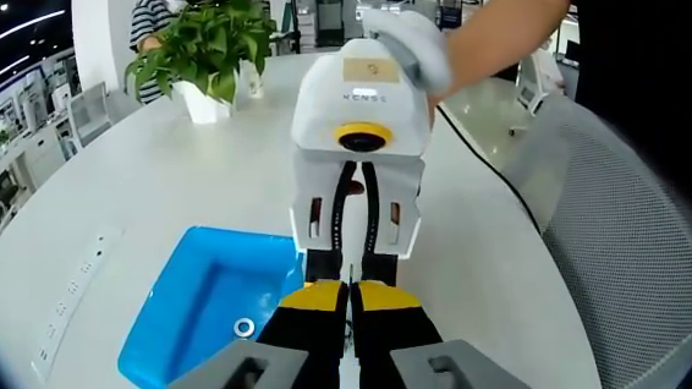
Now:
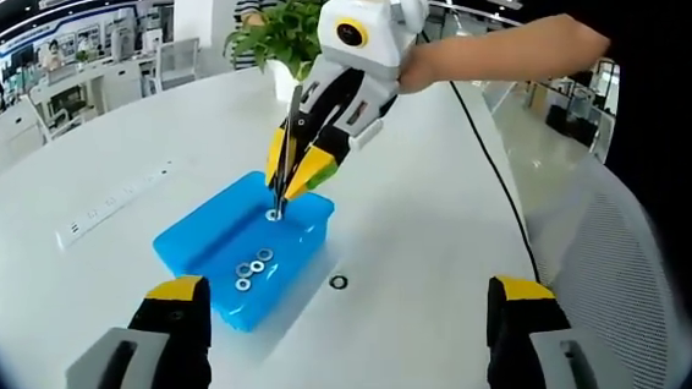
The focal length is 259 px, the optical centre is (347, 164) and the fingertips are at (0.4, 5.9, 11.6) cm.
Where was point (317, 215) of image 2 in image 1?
[287, 259]
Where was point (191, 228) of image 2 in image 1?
[151, 324]
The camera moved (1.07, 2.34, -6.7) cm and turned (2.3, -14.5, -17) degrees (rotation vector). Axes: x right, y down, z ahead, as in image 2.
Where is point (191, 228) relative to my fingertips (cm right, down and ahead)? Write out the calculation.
Match in image 1: (151, 324)
Lens distortion: too large to triangulate
Depth by eye ~ 23.2 cm
Right of the camera ~ -16.5 cm
Down from the camera ~ 6.7 cm
From the fingertips = (right, down, depth) - fingertips = (-16.5, 6.7, 23.2) - (0.4, 5.9, 11.6) = (-16.9, 0.8, 11.6) cm
Would closing now pinch that exact spot? no
